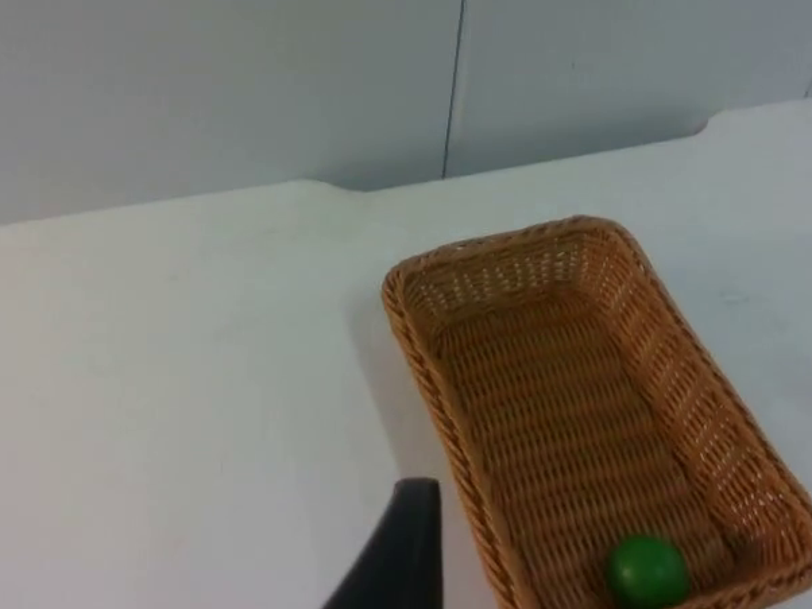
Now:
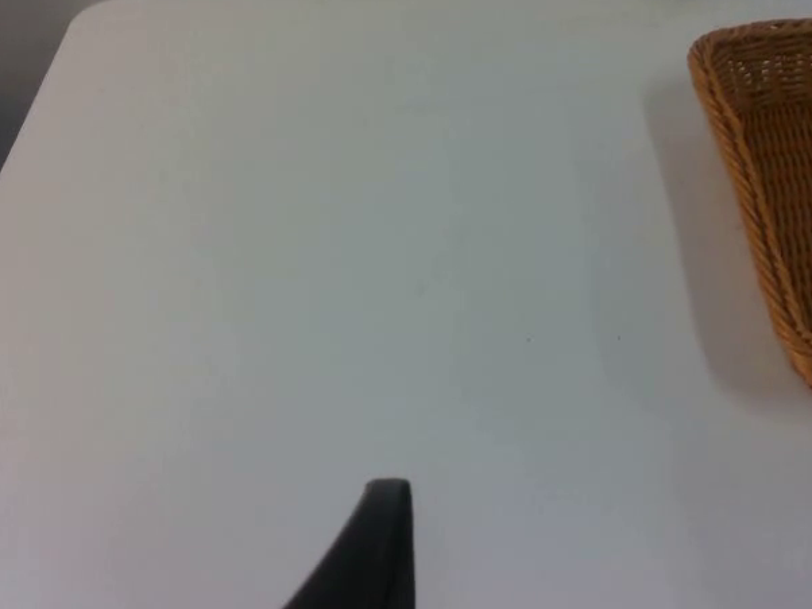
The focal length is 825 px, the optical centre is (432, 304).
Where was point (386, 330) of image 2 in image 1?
out of view
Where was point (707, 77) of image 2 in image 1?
[403, 321]
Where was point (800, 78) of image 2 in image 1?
[489, 290]
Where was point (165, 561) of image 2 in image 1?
out of view
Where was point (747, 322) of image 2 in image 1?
[479, 587]
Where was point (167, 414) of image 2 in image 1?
out of view
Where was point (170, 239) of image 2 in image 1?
out of view
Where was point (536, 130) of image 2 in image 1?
[241, 378]
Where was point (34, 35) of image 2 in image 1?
out of view
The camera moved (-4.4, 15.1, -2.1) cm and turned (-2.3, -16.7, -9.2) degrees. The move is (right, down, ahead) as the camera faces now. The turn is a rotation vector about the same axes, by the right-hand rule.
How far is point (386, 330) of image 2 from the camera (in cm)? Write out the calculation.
Same point in image 1: out of view, so can't triangulate
Estimated depth: about 49.6 cm
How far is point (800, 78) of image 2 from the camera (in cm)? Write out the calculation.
Same point in image 1: (489, 290)
Lens distortion: small
With the camera's turn undone = (489, 290) rotated by (2.3, 16.7, 9.2) degrees = (747, 285)
Disparity in y = 285 - 78 = 207 px
Pixels from centre = 285 - 304 = -19 px
Depth = (focal length * move down - pixels from centre * move ahead) / disparity = (825 * 15.1 - (-19) * (-2.1)) / 207 = (12457.5 - 39.9) / 207 = 12417.6 / 207 = 60.0 cm
